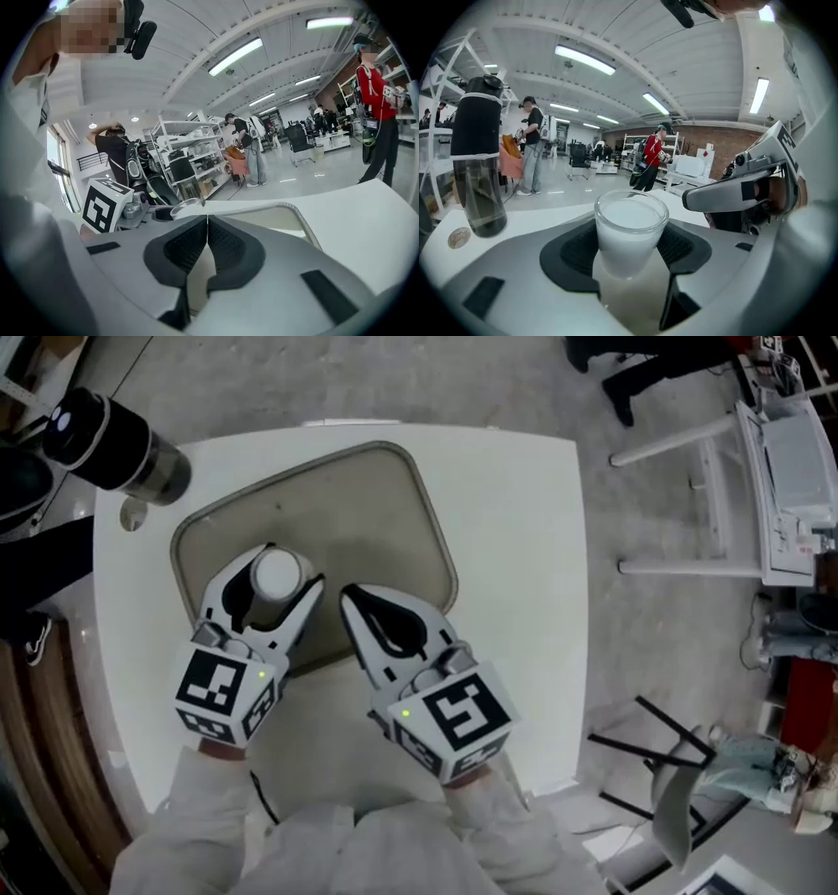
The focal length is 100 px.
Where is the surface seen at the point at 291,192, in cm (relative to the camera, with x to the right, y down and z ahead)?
(138.1, 42.3, 133.6)

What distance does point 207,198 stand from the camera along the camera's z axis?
2296 millimetres

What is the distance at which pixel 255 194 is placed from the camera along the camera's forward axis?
1769 mm

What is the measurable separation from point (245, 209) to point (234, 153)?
214.7 cm

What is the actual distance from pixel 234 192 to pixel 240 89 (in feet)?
11.163

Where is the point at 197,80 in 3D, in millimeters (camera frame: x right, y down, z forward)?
(-307, -2322, 2188)

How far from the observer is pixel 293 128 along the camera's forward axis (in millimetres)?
2008

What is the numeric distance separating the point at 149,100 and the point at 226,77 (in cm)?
227.6

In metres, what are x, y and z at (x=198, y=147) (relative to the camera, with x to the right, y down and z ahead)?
(-0.266, -0.462, 2.424)

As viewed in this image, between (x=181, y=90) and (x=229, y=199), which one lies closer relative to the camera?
(x=229, y=199)

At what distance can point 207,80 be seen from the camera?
227.0 centimetres

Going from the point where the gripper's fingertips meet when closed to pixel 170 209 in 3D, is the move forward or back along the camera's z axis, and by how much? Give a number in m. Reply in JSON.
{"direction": "forward", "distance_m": 0.083}

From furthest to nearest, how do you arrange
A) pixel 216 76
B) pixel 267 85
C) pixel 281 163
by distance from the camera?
pixel 267 85 > pixel 281 163 > pixel 216 76

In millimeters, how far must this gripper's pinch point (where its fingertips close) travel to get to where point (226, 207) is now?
262

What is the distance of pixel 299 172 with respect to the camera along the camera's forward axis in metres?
1.691

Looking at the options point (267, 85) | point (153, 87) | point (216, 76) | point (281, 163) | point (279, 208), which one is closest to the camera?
point (279, 208)

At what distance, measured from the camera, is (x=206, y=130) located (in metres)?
2.755

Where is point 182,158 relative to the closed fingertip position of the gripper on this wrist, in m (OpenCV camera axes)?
(-0.096, -0.085, 0.272)

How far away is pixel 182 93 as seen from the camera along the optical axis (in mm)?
2530

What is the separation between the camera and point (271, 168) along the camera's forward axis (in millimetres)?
2693

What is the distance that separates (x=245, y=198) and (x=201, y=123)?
7.029 feet

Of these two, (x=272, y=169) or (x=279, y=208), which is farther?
(x=272, y=169)

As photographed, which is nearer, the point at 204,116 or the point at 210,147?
the point at 210,147

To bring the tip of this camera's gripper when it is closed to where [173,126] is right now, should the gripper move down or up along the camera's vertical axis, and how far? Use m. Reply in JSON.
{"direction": "up", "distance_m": 0.967}

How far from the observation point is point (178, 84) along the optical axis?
1865 mm

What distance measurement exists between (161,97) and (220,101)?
2.186m

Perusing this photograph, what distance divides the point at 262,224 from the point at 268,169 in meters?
3.039
